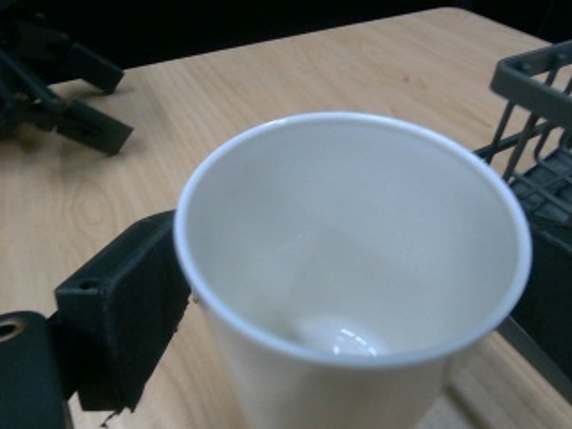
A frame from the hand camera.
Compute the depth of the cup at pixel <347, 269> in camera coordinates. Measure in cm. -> Somewhere near 12 cm.
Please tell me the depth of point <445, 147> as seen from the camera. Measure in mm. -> Somewhere near 97 mm.
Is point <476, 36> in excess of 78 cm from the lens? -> no
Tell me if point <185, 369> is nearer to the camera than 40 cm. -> yes
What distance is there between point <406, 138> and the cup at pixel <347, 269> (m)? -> Approximately 0.04 m.
